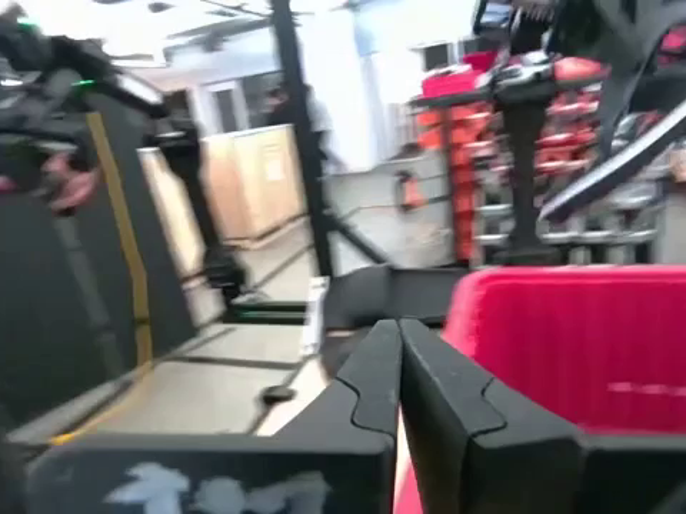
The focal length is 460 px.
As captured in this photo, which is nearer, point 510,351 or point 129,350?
point 510,351

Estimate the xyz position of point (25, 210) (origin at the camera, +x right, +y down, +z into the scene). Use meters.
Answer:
(-1.438, -0.211, 2.096)

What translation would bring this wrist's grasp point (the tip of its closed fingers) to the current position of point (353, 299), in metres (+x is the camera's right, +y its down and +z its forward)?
(0.006, 0.053, 0.686)

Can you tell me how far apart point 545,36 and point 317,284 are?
0.61 metres

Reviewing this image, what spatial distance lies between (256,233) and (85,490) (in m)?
4.03

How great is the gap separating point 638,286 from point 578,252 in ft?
6.68

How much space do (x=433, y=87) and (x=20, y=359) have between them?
254.5 centimetres

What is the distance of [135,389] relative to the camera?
7.948 feet

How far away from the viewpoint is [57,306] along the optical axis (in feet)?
7.30

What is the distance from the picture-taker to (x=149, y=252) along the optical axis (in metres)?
2.59

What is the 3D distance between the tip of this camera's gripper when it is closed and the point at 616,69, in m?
0.28

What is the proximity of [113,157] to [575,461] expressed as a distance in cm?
272.4

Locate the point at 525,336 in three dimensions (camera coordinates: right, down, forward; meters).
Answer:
(0.217, 0.094, 0.544)

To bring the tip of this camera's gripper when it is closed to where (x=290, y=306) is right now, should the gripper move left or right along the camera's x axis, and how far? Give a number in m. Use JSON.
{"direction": "left", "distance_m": 0.123}

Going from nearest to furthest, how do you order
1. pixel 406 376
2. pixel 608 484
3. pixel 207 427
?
pixel 608 484, pixel 406 376, pixel 207 427

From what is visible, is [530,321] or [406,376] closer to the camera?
[406,376]

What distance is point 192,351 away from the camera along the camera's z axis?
2.74m

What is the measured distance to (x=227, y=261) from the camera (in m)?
0.97

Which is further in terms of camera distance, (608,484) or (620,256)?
(620,256)

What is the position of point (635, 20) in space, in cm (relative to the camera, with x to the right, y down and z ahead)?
(19.9, -16.1, 30.9)

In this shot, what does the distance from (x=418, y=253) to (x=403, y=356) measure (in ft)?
10.62

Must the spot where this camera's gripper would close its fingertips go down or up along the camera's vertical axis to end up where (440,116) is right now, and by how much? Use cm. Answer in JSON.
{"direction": "up", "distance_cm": 84.2}

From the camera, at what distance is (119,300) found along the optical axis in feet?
8.07

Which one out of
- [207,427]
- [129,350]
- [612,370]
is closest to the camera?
[612,370]

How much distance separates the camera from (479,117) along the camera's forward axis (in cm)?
251.7

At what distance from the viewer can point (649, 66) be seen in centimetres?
29.2

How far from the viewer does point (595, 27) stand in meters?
0.31
